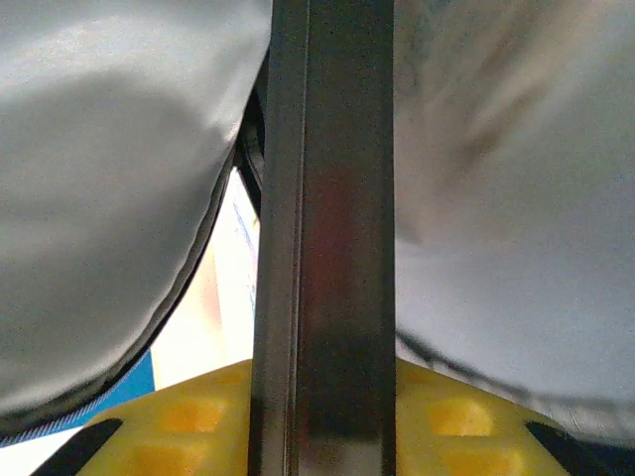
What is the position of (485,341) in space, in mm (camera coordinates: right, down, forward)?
(84, 52, 190)

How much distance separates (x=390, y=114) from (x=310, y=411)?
56 mm

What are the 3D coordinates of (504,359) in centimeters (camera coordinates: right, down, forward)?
(8.9, 5.8, 18.1)

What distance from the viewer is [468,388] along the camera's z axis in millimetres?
75

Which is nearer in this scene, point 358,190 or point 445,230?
point 358,190

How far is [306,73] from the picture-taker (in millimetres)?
76

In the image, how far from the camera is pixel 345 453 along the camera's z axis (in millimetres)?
63

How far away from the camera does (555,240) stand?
0.154 metres

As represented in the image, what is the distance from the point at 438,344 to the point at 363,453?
0.562 ft

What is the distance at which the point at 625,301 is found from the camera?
13.4 cm

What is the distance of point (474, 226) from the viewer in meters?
0.189

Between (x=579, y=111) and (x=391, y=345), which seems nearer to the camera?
(x=391, y=345)

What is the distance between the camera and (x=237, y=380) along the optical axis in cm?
7.9

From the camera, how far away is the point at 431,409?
0.069m

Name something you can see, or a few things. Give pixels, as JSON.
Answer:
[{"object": "pencil case", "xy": [119, 198]}]

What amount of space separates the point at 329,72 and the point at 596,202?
0.392 ft

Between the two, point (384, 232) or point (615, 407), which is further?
point (615, 407)
